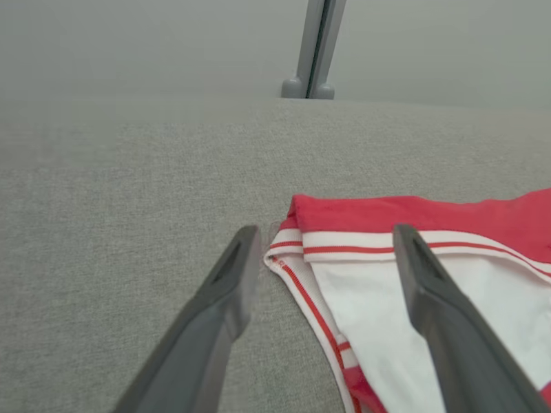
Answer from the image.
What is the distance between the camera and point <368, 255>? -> It's about 18.4 cm away.
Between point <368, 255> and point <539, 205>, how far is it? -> Roughly 17.1 cm in a straight line.
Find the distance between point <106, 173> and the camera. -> Its depth is about 24.7 cm.
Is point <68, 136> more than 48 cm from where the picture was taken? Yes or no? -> no
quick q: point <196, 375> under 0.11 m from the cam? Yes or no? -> yes
